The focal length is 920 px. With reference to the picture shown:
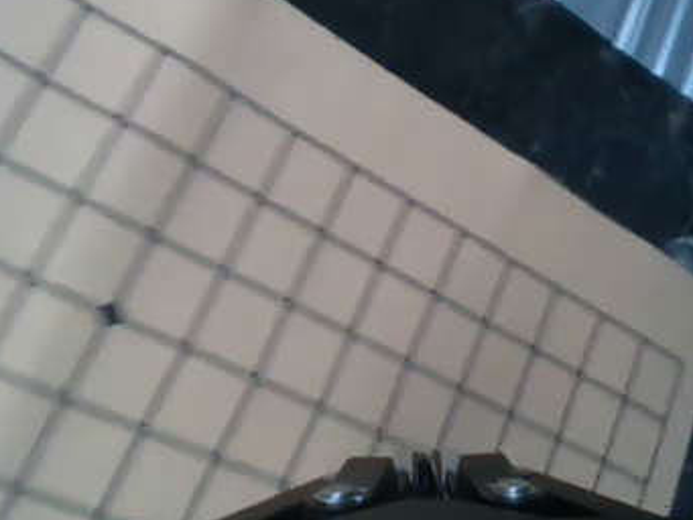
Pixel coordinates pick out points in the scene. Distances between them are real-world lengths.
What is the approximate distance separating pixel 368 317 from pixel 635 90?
0.14 meters

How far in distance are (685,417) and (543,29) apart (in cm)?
15.9

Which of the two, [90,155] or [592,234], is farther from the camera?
[592,234]

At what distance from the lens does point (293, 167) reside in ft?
0.93

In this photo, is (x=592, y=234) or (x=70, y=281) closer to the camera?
(x=70, y=281)

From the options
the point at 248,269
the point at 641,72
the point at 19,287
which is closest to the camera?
the point at 19,287

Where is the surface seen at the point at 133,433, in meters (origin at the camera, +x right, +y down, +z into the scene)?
(-0.057, 0.047, 0.260)

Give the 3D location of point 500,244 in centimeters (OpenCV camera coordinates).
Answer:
(5.3, -0.5, 31.5)

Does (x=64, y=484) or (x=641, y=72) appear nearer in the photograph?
(x=64, y=484)

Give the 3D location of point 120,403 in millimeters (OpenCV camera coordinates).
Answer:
(-60, 38, 258)

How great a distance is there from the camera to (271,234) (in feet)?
0.91

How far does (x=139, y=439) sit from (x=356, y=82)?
125mm

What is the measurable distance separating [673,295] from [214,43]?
0.20m

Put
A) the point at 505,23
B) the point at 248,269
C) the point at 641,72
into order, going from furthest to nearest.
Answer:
the point at 641,72 → the point at 505,23 → the point at 248,269

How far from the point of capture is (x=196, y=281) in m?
0.27

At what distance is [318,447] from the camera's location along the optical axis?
28.3 centimetres

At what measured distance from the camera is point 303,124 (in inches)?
11.18

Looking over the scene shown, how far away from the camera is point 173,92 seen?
267 mm

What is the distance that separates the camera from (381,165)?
29.5 cm

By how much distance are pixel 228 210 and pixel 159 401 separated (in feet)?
0.19

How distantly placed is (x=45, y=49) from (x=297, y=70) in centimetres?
7.2

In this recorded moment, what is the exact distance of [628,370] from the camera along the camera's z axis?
1.108 feet

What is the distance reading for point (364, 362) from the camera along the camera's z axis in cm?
29.0
